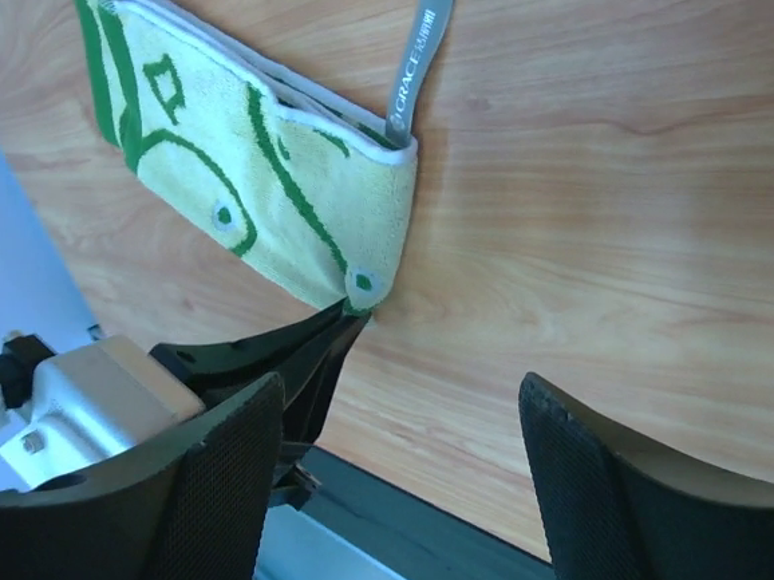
Input: Does the TCP fall short of the grey tag after 0.06 metres along its heading? (yes/no)
Output: yes
Input: With 0.07 metres more along my pointing direction, would I still be short of the towel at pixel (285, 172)? (yes/no)
Output: yes
Input: Can you confirm the jaws are lined up with the towel to within 0.04 metres? (yes/no)
Output: no
